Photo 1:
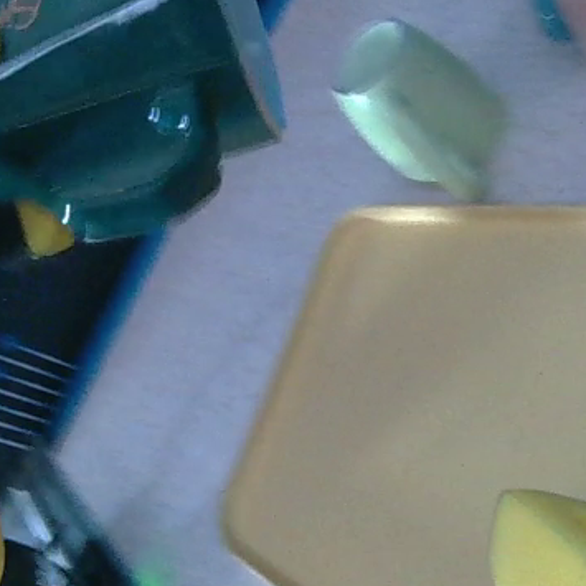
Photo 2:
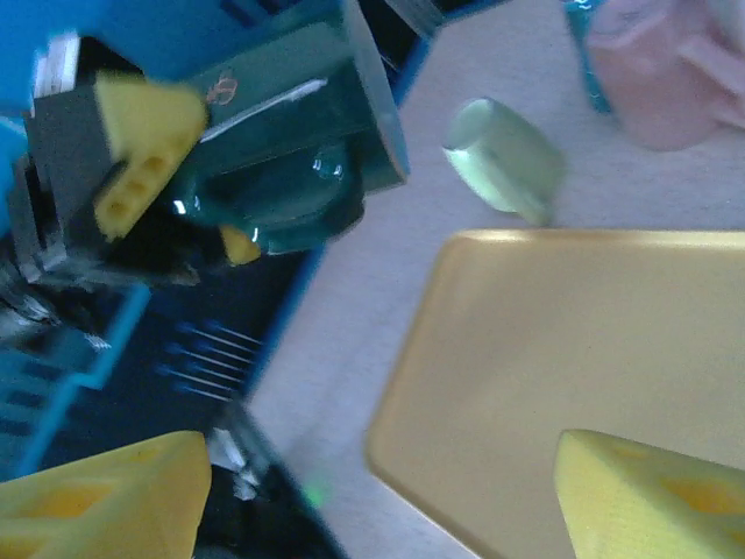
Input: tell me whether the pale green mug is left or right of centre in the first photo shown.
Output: right
